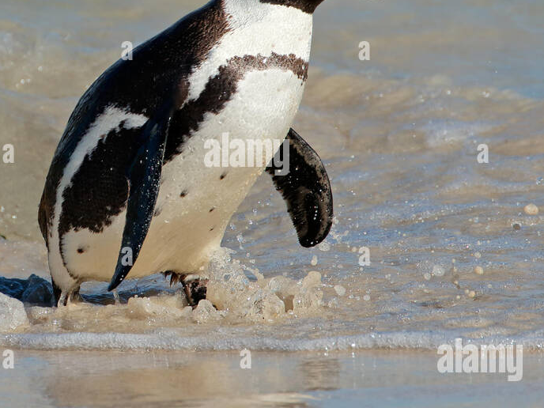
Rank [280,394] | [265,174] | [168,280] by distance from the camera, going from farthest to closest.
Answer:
1. [265,174]
2. [168,280]
3. [280,394]

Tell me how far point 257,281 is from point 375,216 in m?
1.60

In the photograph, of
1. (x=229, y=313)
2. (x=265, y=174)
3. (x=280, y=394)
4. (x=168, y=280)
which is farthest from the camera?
(x=265, y=174)

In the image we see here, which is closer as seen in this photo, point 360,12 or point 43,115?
point 43,115

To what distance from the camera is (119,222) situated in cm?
433

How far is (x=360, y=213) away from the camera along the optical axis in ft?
20.1

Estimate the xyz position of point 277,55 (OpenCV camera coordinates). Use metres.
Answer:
(0.02, -0.49, 4.18)

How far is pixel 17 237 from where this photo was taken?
649 cm

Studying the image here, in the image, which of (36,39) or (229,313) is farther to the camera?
(36,39)

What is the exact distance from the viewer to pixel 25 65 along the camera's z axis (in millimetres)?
8786

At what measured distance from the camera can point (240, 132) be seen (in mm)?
4161

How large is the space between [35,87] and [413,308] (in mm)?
4939

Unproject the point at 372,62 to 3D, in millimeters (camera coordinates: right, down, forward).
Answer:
(729, -1029, 9233)

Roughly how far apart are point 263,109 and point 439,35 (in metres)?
5.84

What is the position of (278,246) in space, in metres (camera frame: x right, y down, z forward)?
(0.03, 0.19, 5.73)

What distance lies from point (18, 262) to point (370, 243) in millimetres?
1627

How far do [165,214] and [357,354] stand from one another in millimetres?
897

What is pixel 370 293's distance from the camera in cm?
447

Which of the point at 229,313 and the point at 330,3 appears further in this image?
the point at 330,3

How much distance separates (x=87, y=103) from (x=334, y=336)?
1255 mm

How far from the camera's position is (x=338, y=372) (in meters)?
3.49

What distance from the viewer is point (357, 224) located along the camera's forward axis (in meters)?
5.90

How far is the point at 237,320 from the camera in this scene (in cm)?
419
